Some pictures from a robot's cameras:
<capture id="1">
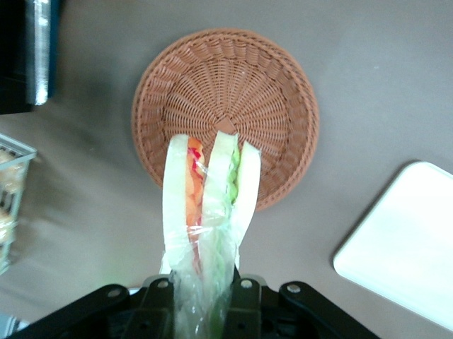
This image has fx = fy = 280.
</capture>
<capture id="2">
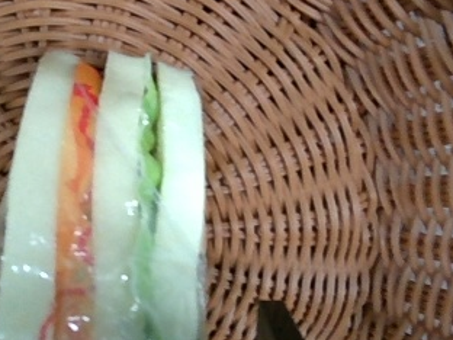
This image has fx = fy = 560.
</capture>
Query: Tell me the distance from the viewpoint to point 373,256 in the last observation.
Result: 20.4 centimetres.
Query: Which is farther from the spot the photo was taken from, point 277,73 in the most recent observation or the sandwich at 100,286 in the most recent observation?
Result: Point 277,73 in the most recent observation is further.
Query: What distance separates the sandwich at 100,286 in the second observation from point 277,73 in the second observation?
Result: That's roughly 9.3 centimetres.
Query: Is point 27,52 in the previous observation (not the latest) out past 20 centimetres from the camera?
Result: yep
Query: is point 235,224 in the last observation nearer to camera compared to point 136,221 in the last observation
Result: nope
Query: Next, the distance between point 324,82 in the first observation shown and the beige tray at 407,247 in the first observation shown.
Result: They're about 35.4 centimetres apart.
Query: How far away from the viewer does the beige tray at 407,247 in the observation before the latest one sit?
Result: The camera is 52.2 centimetres from the beige tray at 407,247 in the observation before the latest one.
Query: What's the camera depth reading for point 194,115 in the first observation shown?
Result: About 46.9 centimetres from the camera.
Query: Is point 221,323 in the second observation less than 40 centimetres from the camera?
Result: yep
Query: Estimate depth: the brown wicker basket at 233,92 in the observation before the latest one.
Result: About 44.7 centimetres.
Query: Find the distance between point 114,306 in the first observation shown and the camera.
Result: About 10.8 centimetres.
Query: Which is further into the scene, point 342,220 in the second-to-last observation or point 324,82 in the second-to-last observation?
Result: It's point 342,220 in the second-to-last observation.
